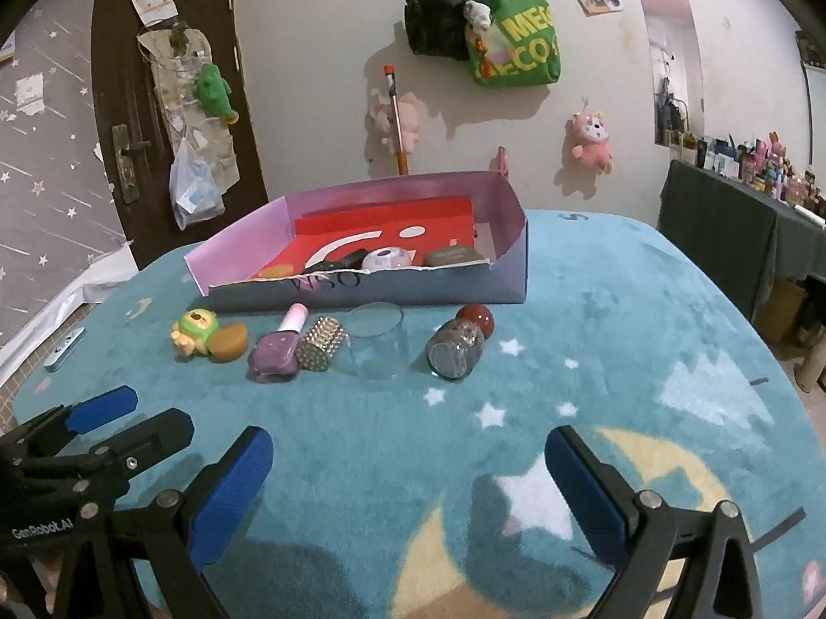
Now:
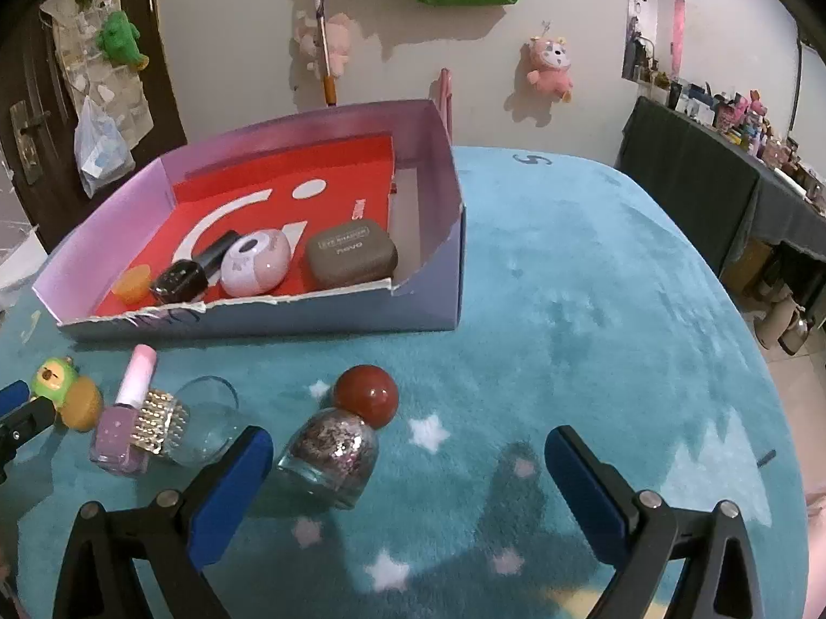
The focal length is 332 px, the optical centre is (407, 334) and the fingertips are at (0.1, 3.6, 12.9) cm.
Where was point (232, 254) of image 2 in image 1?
[372, 257]
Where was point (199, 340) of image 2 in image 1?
[340, 307]
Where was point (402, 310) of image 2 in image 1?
[492, 284]
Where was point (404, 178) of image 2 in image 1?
[481, 229]
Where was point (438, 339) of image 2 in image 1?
[513, 306]
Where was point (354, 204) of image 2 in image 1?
[449, 241]
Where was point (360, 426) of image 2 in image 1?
[476, 326]
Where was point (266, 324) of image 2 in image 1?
[402, 292]
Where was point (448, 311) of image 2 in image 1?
[519, 288]
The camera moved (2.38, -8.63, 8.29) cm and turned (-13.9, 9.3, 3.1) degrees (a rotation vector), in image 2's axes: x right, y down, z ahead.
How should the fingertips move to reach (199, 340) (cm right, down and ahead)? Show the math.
Match in image 1: (340, 307)
Lens distortion: large, but it has little effect on this depth
Without the rotation = (340, 307) rotated by (13.9, -9.3, -3.1) degrees = (272, 225)
Shift in y = 225 - 340 = -115 px
Pixels from centre = 225 - 334 = -109 px
Depth = (focal length * move down - pixels from centre * move ahead) / shift = (332 * (-8.63) - (-109) * 8.29) / (-115) = (-2865.16 - (-903.61)) / (-115) = -1961.55 / (-115) = 17.1 cm
Right of the camera: about -12.5 cm
Down from the camera: about 0.4 cm
From the fingertips = (right, down, depth) - fingertips = (-12.5, 0.4, 17.1) - (0.1, 3.6, 12.9) = (-12.6, -3.2, 4.2) cm
If I closed now, would that point be between the fingertips? no
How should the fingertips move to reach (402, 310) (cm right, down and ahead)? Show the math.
Match in image 1: (492, 284)
Lens distortion: small
Without the rotation = (492, 284) rotated by (13.9, -9.3, -3.1) degrees = (435, 196)
Shift in y = 196 - 310 = -114 px
Pixels from centre = 196 - 334 = -138 px
Depth = (focal length * move down - pixels from centre * move ahead) / shift = (332 * (-8.63) - (-138) * 8.29) / (-114) = (-2865.16 - (-1144.02)) / (-114) = -1721.14 / (-114) = 15.1 cm
Right of the camera = (x - centre x) * depth / focal length = (402 - 407) * 15.1 / 332 = -0.2 cm
Down from the camera = (y - centre y) * depth / focal length = (310 - 334) * 15.1 / 332 = -1.1 cm
From the fingertips = (right, down, depth) - fingertips = (-0.2, -1.1, 15.1) - (0.1, 3.6, 12.9) = (-0.3, -4.7, 2.2) cm
If I closed now, would that point be between the fingertips? no
